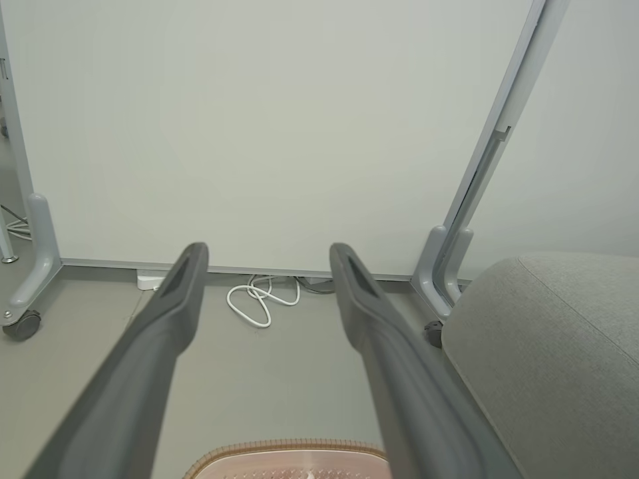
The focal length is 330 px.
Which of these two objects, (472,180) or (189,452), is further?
(472,180)

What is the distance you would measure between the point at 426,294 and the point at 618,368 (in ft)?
1.652

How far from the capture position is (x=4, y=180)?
1.113 m

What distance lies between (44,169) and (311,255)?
24.62 inches

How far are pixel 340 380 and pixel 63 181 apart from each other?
71.6cm

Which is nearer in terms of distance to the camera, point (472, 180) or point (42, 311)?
point (42, 311)

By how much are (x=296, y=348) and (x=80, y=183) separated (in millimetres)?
591

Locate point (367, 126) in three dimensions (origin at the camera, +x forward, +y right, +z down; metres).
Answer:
(0.694, 0.101, -0.239)

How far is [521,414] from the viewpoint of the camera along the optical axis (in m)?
0.483

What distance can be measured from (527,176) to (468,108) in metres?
0.251

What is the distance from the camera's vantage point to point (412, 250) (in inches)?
35.30

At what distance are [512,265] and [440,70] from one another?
15.67 inches

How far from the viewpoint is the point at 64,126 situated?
564mm

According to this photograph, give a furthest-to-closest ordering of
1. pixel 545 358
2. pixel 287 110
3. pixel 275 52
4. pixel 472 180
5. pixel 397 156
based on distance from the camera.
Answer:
1. pixel 472 180
2. pixel 397 156
3. pixel 287 110
4. pixel 275 52
5. pixel 545 358

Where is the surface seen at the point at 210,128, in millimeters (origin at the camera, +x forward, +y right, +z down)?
(628, -219, -223)

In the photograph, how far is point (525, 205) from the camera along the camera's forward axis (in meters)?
0.879

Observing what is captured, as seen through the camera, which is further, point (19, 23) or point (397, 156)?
point (397, 156)

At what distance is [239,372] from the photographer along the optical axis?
64.9cm

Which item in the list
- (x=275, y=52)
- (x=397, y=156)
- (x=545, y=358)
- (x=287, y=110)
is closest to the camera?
(x=545, y=358)

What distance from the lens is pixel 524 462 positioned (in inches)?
18.39

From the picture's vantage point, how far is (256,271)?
2.731 ft

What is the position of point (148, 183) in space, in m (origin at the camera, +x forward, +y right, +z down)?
(0.659, -0.367, -0.119)

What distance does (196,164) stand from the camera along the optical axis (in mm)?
659
